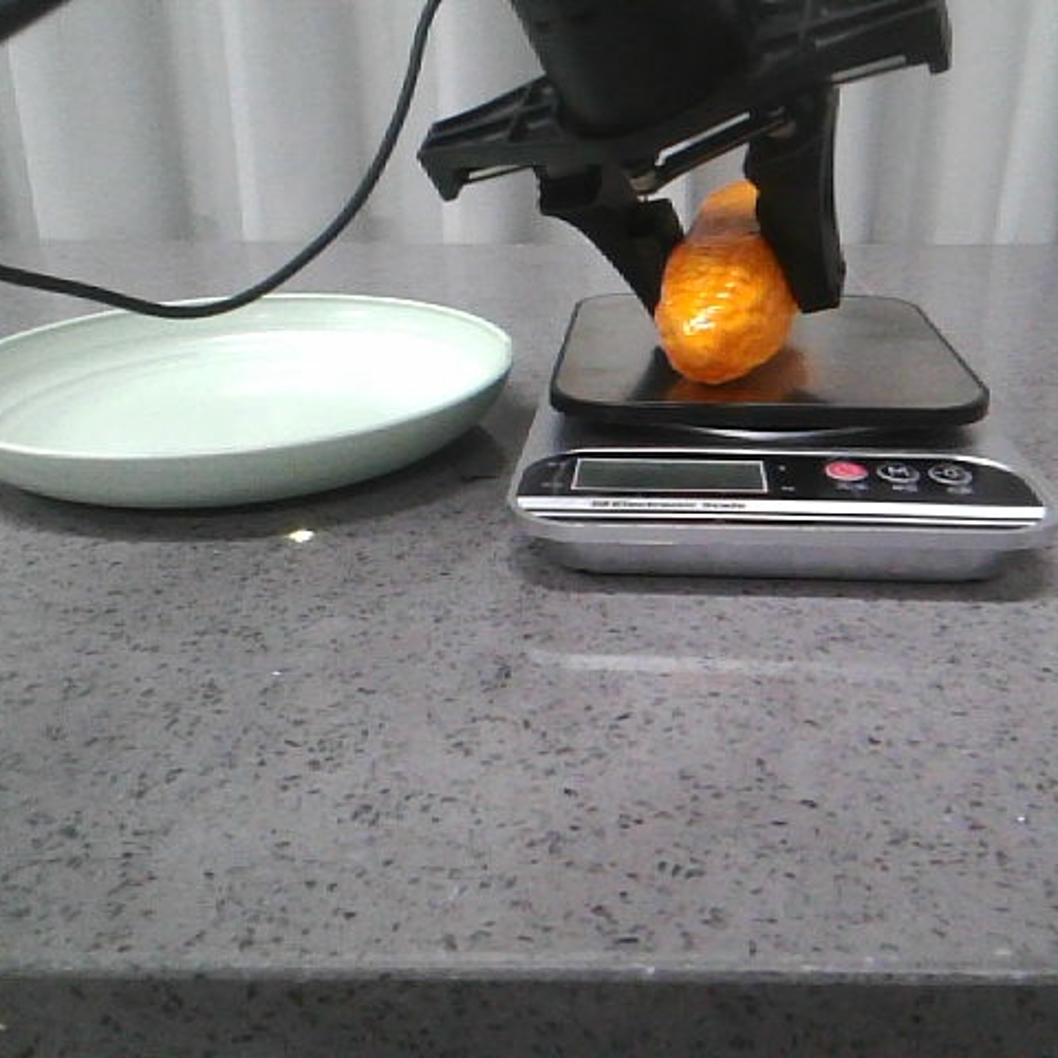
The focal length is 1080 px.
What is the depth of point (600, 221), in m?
0.35
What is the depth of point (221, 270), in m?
0.85
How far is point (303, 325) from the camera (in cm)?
48.0
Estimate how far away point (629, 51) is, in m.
0.28
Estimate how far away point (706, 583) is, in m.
0.29
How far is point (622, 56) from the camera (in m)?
0.28
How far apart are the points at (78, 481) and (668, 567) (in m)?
0.17
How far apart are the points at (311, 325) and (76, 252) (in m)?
0.40
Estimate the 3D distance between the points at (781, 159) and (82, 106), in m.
0.63
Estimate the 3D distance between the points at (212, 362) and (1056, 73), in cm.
57.3
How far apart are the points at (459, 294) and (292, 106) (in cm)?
16.6
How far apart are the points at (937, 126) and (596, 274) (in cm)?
27.5
